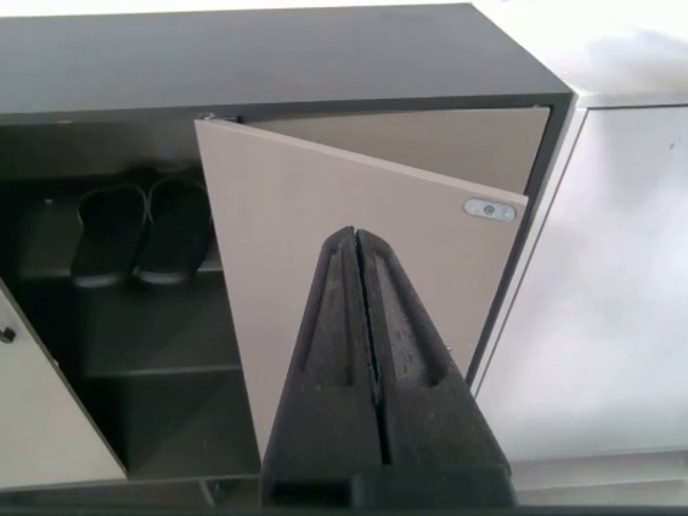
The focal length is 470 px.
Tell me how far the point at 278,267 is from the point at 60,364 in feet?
1.385

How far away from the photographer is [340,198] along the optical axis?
13.83 inches

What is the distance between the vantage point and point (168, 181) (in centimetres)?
59.8

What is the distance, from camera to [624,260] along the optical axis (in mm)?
532

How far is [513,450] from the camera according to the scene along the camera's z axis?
875 mm

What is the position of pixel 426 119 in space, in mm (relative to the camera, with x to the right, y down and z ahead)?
(65, -110, 375)

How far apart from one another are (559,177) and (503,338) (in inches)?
10.00

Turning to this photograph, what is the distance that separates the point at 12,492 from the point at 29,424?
283 millimetres

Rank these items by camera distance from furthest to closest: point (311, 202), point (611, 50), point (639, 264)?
1. point (639, 264)
2. point (611, 50)
3. point (311, 202)

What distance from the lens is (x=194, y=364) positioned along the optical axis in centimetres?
72.9

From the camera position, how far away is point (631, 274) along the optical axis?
55.2cm

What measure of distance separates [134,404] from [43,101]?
0.734 metres

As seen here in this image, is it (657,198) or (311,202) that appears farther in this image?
(657,198)

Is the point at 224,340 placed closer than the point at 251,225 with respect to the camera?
No

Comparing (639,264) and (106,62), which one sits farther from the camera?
(639,264)

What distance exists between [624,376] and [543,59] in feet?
1.718

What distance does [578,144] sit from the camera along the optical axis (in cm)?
41.6

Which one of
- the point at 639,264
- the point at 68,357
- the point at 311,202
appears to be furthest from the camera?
the point at 68,357

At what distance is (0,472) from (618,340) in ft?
3.240

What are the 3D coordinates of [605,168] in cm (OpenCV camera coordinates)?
(24.0, -8.2, 43.9)

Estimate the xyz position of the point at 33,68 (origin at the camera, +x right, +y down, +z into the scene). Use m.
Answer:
(-0.253, -0.155, 0.361)

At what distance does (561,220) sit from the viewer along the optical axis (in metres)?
0.480

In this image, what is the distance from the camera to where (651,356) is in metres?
0.687
